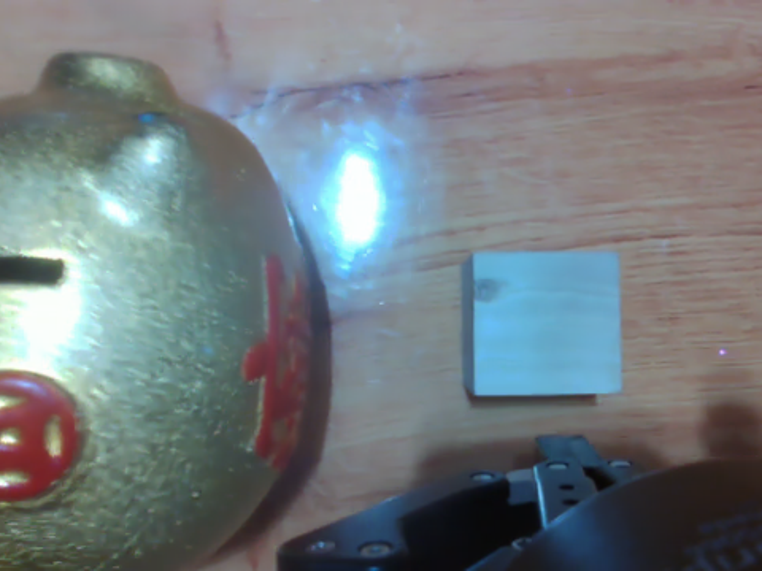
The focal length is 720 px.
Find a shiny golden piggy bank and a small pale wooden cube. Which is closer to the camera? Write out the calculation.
Shiny golden piggy bank: at (97, 318), depth ~ 16.6 cm
Small pale wooden cube: at (546, 322), depth ~ 24.1 cm
Depths: 16.6 < 24.1
Closer to the camera: shiny golden piggy bank
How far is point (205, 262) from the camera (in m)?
0.18
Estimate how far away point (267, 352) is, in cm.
19.5
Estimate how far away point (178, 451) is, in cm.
17.5
